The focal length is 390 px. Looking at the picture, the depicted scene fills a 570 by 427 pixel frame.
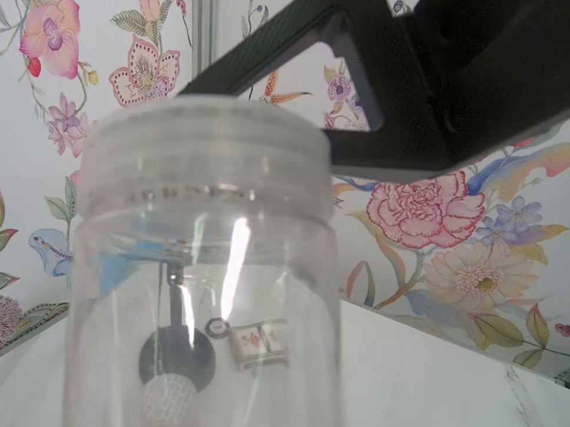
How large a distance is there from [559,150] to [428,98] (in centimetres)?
56.2

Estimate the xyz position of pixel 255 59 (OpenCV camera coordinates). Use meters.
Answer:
(-0.009, -0.039, 0.111)

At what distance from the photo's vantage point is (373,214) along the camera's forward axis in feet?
2.37

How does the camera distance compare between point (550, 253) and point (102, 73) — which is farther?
point (550, 253)

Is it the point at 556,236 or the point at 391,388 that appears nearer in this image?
the point at 391,388

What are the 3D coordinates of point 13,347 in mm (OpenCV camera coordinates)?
(-389, 180, 489)

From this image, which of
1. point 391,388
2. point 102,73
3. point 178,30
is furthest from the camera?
point 178,30

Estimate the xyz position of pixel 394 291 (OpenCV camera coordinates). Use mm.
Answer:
(184, 131, 743)

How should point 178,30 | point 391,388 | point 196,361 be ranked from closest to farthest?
1. point 196,361
2. point 391,388
3. point 178,30

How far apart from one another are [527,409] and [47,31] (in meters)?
0.76

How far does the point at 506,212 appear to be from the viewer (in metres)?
0.64

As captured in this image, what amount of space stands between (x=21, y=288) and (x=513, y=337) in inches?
29.54

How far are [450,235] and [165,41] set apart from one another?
22.05 inches

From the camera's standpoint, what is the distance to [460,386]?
558 mm

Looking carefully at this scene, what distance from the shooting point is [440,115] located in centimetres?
12.3

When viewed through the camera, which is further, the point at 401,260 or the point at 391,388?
the point at 401,260

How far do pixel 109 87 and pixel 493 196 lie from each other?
0.59 m

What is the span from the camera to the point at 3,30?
0.43 m

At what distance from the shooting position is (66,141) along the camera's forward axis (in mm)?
538

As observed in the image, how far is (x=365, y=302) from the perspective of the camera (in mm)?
772

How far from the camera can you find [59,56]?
50.5cm

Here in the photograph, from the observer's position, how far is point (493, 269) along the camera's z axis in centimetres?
66.7

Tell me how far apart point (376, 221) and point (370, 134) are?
62.0cm
